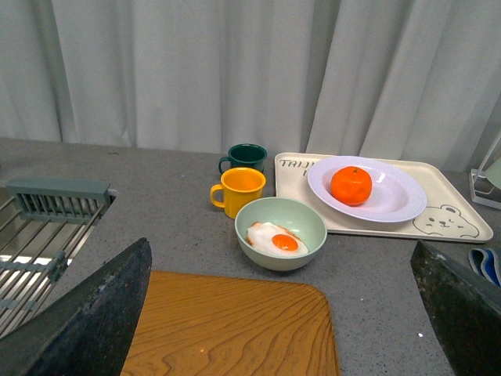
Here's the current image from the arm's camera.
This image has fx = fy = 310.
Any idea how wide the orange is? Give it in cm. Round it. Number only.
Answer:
7
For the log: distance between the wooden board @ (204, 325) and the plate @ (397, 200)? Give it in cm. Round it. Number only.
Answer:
45
